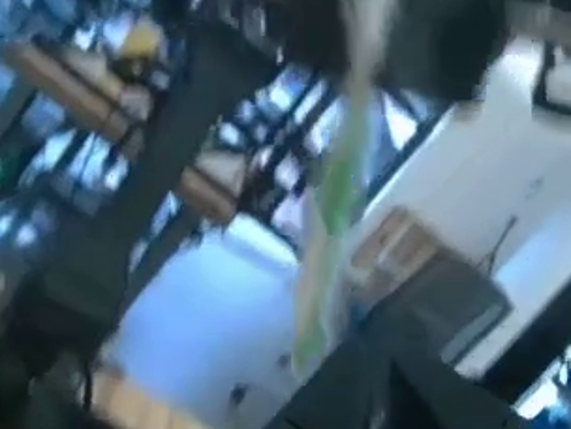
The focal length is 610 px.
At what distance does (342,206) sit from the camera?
17.7cm

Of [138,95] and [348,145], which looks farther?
[138,95]

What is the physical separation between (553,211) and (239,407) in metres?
2.81

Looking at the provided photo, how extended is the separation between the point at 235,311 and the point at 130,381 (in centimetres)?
284.6

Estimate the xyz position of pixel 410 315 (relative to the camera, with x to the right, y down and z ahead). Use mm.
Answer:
(614, 494, 2937)

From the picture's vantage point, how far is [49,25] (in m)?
3.90

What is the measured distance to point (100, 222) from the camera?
52.6cm

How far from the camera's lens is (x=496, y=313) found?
2.73 metres

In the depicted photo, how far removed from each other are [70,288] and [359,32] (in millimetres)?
414

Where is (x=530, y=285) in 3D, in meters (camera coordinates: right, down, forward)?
(1.775, 0.509, 4.274)

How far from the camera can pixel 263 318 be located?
371.7 cm

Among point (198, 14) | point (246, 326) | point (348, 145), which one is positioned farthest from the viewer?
point (246, 326)

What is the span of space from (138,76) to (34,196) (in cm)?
109.3

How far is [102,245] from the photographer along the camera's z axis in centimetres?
52.5

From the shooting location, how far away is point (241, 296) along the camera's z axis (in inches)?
149.22

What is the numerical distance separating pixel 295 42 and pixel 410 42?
0.05 metres

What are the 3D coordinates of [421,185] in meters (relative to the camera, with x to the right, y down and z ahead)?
(1.028, -0.217, 4.549)

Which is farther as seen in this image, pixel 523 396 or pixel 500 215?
pixel 500 215

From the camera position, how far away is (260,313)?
3760mm

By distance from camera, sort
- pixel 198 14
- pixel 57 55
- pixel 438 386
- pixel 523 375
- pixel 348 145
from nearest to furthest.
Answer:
pixel 438 386 → pixel 348 145 → pixel 198 14 → pixel 523 375 → pixel 57 55

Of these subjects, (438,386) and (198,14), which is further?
(198,14)

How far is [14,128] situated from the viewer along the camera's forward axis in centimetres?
175.1

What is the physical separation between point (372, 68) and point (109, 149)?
161.6 cm
